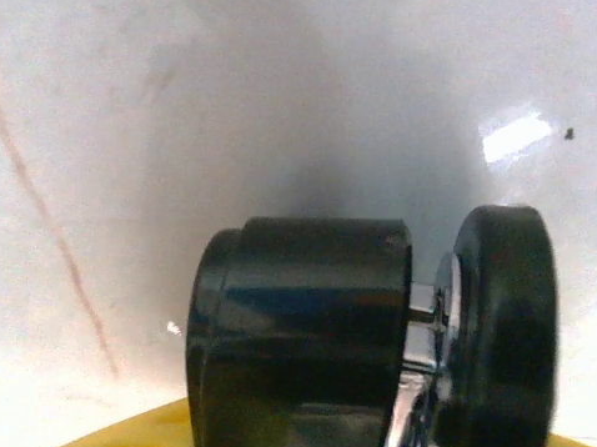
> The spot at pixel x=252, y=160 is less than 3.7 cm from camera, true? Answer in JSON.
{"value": false}
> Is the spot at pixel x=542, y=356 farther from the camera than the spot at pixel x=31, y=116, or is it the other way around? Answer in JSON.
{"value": "spot at pixel x=31, y=116"}
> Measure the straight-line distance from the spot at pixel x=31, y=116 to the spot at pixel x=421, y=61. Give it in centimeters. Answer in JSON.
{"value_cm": 5.4}
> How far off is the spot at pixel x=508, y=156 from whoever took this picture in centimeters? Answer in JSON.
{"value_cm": 7.1}
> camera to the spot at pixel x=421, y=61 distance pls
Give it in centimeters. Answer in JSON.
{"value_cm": 6.5}
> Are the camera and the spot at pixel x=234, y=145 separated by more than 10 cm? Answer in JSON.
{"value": false}
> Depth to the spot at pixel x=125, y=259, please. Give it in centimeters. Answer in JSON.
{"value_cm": 8.2}
